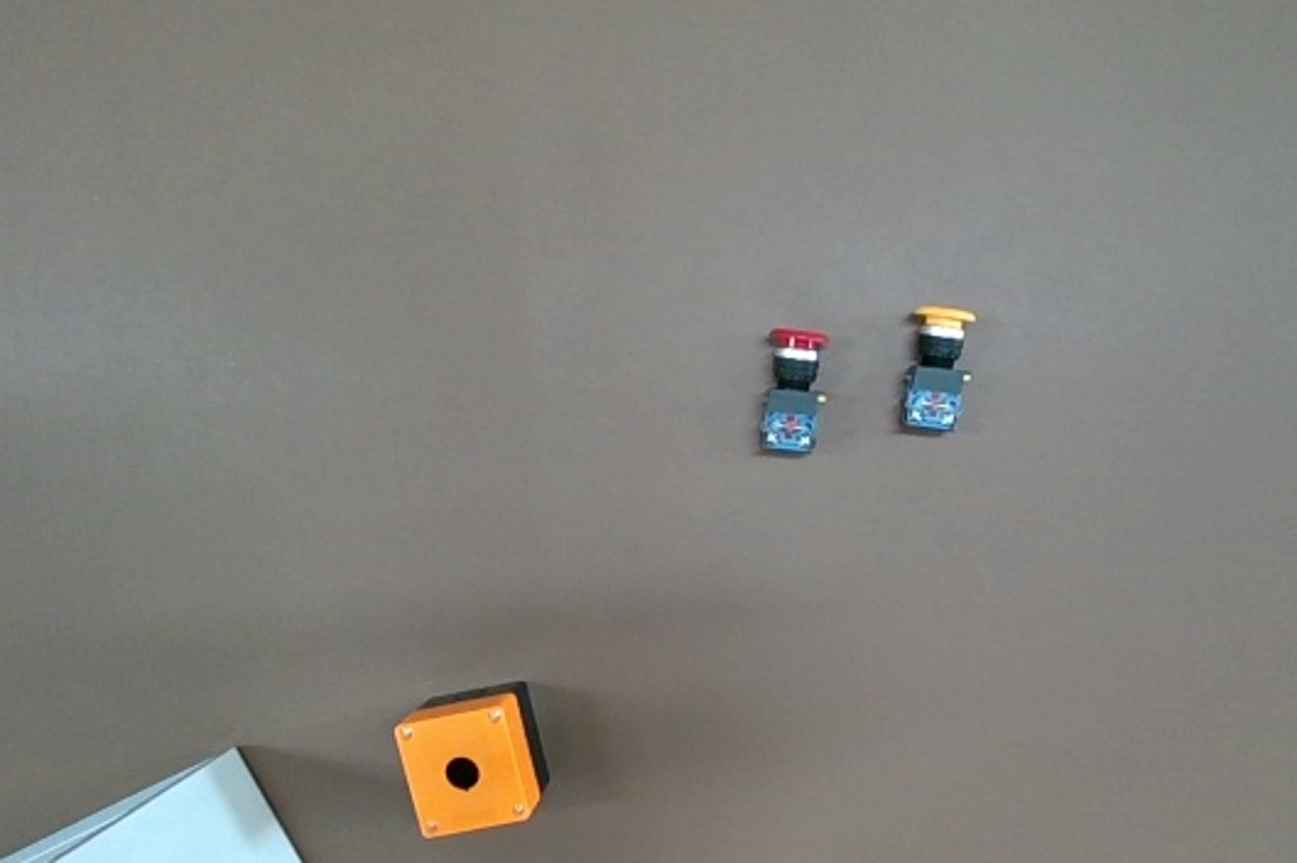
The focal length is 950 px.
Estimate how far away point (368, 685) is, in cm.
65.6
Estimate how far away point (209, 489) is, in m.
0.634
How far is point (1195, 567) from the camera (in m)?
0.653
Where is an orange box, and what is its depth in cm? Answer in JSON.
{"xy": [471, 756], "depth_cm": 60.0}
